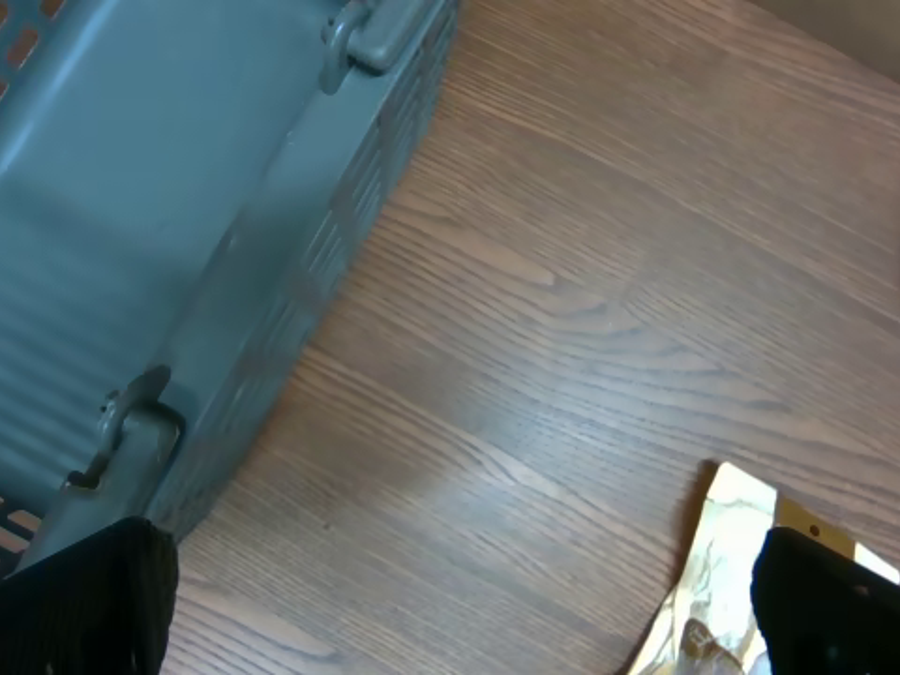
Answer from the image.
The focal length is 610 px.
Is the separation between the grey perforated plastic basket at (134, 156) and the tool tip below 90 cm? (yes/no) yes
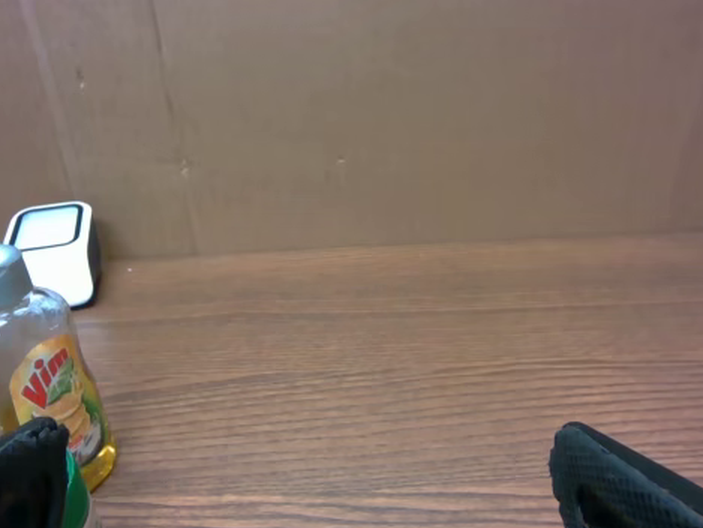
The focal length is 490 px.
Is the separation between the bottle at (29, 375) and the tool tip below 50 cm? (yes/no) yes
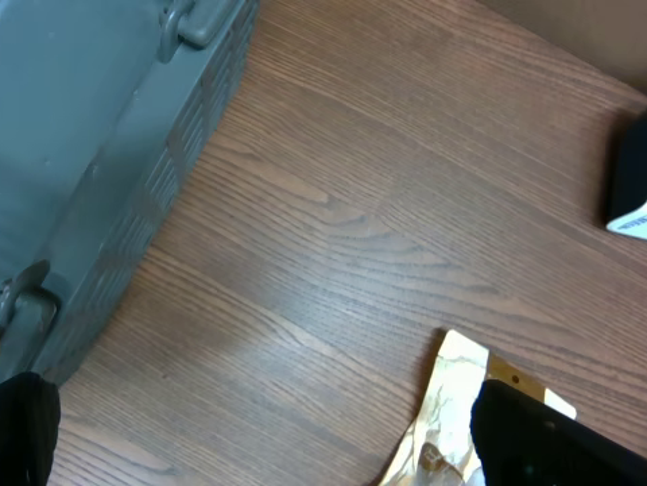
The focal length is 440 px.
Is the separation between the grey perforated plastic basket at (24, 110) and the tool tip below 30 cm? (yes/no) no
